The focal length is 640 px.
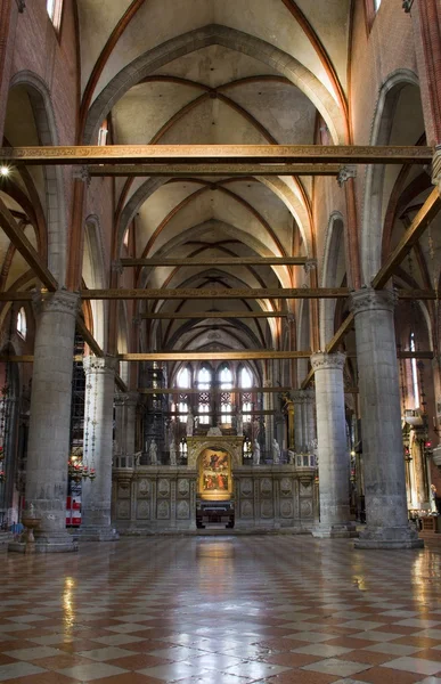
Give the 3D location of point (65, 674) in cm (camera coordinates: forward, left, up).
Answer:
(392, 94, -202)

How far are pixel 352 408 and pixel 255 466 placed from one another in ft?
51.4

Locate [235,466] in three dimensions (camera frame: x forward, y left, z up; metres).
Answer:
(31.67, -0.73, -6.13)

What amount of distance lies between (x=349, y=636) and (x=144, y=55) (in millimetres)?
20950

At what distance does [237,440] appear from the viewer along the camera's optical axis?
3469 cm

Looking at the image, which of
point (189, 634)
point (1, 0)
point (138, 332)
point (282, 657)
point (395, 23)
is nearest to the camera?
point (282, 657)

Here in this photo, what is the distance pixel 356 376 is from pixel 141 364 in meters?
14.7

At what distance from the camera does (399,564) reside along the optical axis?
38.5 feet

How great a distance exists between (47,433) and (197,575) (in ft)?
24.4

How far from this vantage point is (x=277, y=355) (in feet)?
82.2

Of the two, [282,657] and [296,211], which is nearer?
[282,657]

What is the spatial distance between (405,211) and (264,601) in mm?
21032

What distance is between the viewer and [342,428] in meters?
24.0

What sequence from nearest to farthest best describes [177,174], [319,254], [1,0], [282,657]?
[282,657] < [1,0] < [177,174] < [319,254]

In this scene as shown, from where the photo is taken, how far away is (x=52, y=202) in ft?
60.3

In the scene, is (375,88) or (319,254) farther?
(319,254)

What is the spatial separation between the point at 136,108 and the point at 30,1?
11203mm

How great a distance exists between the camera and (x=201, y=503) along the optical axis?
3562cm

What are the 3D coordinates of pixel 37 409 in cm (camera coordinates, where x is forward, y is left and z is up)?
(1680, 478, -177)

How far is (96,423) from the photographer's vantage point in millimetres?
25141

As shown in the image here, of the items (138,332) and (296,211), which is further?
(138,332)

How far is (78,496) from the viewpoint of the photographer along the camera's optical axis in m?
39.8

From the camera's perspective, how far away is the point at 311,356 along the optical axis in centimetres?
2527
